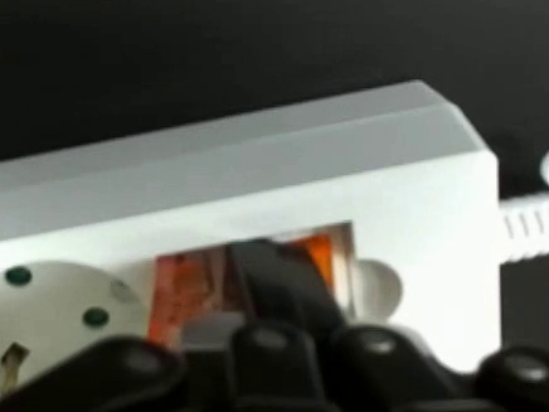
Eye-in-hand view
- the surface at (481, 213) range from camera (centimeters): 18
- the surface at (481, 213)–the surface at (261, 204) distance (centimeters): 4
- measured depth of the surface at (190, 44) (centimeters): 19
